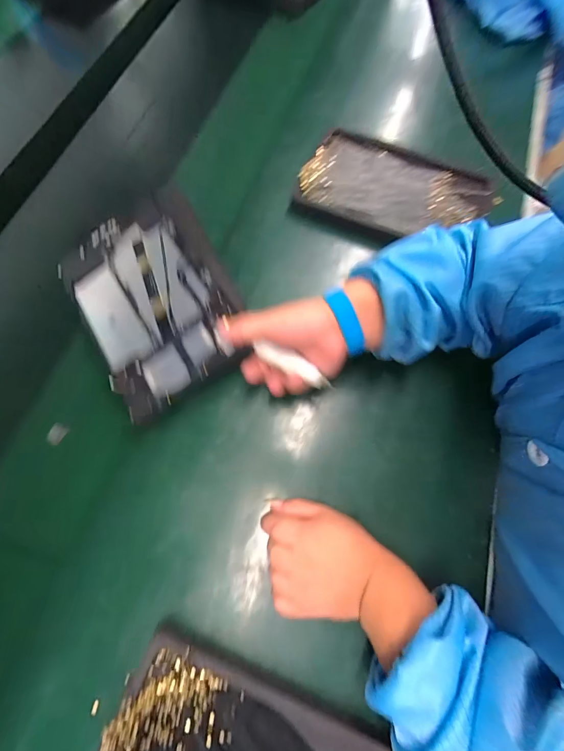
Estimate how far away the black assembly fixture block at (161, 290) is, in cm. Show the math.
Endpoints: (106, 219), (197, 385)
True size ≈ 21.0 cm
Size in pixels = √((197 - 106)² + (385 - 219)²) = 189 px
Focal length ≈ 330 px
Distance = focal length · true size / size in pixels = 330 · 21.0 / 189 = 36.7 cm
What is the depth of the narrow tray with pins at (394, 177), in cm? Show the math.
Endpoints: (310, 156), (484, 215)
True size ≈ 24.7 cm
Size in pixels = √((484 - 310)² + (215 - 156)²) = 184 px
Distance = focal length · true size / size in pixels = 330 · 24.7 / 184 = 44.3 cm
